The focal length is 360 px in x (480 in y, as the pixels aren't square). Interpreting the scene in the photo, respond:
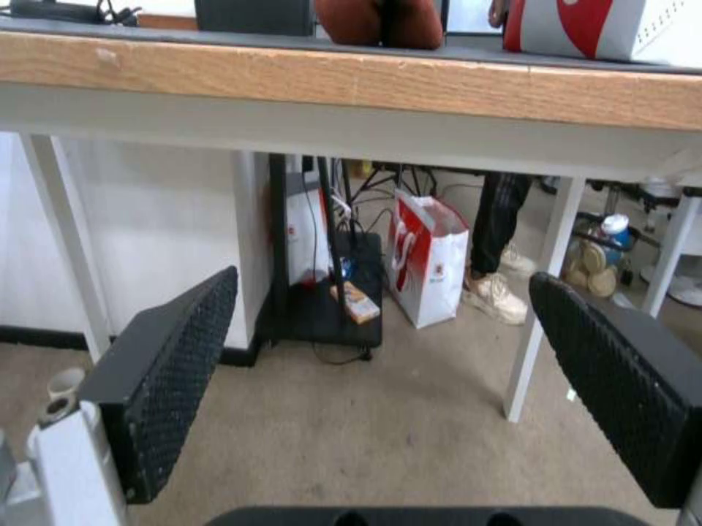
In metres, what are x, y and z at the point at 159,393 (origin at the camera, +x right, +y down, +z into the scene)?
(-0.039, 0.019, 0.072)

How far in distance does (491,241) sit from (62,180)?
1380mm

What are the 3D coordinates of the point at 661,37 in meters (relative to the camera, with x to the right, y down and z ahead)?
(0.240, -0.136, 0.275)

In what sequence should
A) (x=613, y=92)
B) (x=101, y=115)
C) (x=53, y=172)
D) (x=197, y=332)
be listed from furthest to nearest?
(x=53, y=172), (x=101, y=115), (x=613, y=92), (x=197, y=332)

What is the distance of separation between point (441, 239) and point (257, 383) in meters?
0.721

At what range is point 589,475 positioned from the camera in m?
0.959

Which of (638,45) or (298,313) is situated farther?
(298,313)

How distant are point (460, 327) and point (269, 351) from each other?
73.0cm

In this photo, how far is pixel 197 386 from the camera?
8.9 centimetres

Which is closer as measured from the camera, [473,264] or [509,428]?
[509,428]

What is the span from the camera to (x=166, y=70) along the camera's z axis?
8.84 inches

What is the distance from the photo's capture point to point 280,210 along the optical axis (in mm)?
1117

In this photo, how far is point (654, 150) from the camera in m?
0.276

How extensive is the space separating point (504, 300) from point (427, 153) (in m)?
1.283

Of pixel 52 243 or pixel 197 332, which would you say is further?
pixel 52 243

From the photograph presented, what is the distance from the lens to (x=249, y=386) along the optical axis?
1.119m

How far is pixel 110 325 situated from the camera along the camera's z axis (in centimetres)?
114.6

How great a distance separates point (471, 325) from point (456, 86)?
1.286 meters

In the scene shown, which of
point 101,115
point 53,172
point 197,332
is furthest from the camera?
point 53,172

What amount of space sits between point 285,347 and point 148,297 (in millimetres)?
448

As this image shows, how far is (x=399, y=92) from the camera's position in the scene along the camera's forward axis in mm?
220

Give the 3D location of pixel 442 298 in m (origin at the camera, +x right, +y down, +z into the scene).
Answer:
(0.351, 0.085, 1.380)

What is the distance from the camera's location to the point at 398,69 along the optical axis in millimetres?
216
